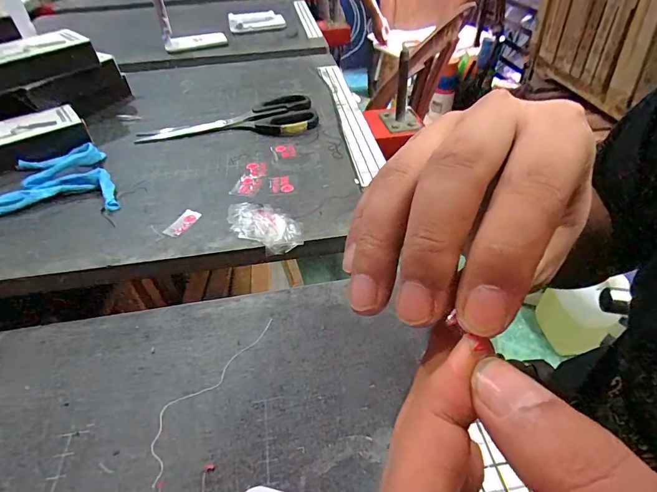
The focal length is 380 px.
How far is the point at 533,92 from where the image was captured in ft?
3.945

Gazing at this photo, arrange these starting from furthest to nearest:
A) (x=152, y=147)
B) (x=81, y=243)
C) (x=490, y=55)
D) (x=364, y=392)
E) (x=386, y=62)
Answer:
(x=386, y=62), (x=490, y=55), (x=152, y=147), (x=81, y=243), (x=364, y=392)

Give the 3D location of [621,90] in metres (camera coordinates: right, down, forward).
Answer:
(0.695, -0.369, 0.901)

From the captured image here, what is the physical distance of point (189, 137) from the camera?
422 millimetres

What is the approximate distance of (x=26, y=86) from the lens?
418 mm

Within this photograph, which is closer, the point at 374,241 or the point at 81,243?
the point at 374,241

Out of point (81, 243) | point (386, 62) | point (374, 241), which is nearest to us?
point (374, 241)

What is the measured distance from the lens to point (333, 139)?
16.16 inches

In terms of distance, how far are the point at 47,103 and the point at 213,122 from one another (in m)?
0.196

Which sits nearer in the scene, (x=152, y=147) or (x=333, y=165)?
(x=333, y=165)

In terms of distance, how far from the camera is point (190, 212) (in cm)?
32.2

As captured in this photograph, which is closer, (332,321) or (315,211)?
(332,321)

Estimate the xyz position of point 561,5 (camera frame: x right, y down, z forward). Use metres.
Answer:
(0.645, -0.668, 1.053)

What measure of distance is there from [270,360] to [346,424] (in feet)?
0.186

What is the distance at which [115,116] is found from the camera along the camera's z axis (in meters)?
0.473

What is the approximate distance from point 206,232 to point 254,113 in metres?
0.204

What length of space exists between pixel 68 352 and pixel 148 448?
0.290 feet

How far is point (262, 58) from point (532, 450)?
0.659 metres

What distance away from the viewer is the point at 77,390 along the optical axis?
0.213 metres

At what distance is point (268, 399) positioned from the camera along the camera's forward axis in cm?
20.5

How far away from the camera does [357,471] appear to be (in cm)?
17.8

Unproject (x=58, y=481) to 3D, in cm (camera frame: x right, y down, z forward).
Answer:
(-12.8, 11.2, 18.1)

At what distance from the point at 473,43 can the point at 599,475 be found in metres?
1.991
